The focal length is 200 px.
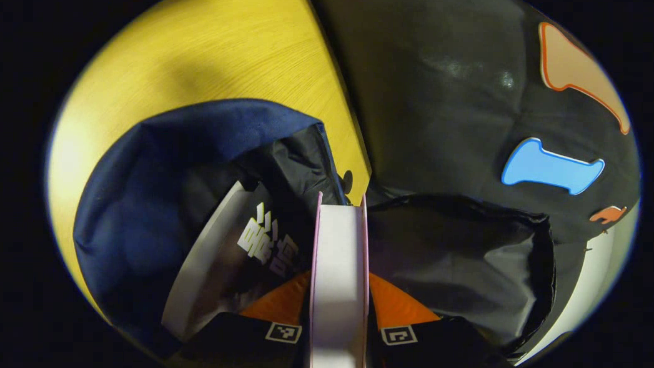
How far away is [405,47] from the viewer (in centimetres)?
20.9

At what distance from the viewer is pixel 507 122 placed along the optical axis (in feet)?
0.678

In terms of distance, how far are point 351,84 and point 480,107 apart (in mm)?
233

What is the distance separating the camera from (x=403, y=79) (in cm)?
26.3

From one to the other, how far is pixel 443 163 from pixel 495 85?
0.229m

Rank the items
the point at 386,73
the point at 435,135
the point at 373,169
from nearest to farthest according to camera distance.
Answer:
the point at 386,73, the point at 435,135, the point at 373,169

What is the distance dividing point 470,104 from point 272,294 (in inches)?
14.10

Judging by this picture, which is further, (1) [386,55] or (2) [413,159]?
(2) [413,159]

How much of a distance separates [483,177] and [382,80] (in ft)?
1.019

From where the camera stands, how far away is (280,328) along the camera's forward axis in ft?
0.201

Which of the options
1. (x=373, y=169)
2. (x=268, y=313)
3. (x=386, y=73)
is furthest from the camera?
(x=373, y=169)

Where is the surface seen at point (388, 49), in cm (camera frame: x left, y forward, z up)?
(-8.6, 22.7, 23.2)

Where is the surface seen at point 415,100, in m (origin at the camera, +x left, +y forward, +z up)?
(-0.146, 0.287, 0.161)

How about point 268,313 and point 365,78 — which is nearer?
point 268,313

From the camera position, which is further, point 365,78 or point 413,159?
point 413,159

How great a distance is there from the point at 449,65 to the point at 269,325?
1.145 feet

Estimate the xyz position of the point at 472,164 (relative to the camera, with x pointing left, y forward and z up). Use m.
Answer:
(-0.295, 0.329, 0.049)

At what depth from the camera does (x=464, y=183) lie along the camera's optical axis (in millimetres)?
385

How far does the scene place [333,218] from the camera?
0.137 m

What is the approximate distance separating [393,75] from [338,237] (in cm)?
29.5

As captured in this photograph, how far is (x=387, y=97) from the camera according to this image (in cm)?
31.5

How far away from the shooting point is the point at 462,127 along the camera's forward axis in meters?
0.275

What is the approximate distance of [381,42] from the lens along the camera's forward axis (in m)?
0.221
